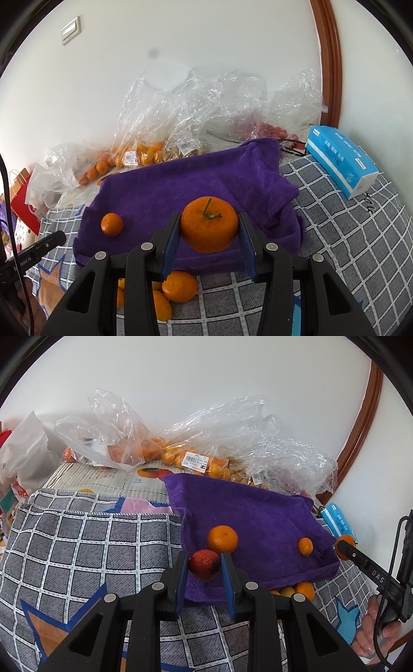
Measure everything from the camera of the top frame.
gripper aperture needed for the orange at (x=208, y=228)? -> about 0.040m
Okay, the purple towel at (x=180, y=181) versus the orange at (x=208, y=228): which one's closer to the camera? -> the orange
